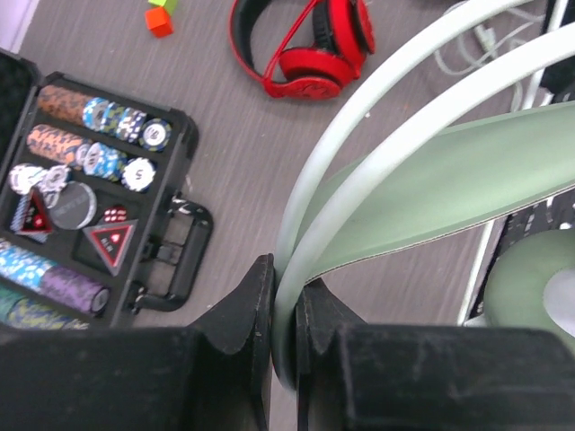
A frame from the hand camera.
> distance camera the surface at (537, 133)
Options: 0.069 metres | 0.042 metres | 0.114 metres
0.114 metres
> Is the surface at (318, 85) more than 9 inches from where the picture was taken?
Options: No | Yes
Yes
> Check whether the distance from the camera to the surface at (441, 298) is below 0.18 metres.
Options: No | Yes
No
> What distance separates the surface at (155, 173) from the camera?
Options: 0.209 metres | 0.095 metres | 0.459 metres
0.459 metres
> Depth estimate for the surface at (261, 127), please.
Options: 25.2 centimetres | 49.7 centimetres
49.7 centimetres
